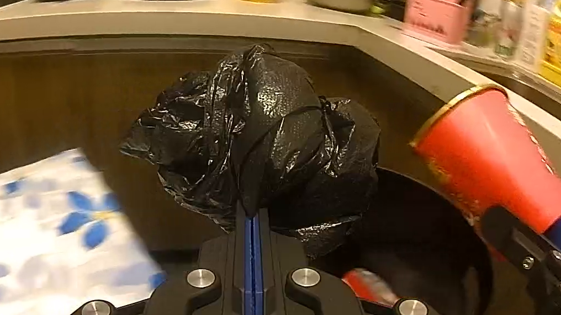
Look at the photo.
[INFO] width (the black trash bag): 0.068 m
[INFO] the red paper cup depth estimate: 0.139 m
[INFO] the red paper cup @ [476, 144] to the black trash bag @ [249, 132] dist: 0.111 m
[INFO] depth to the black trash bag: 0.121 m
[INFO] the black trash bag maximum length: 0.098 m
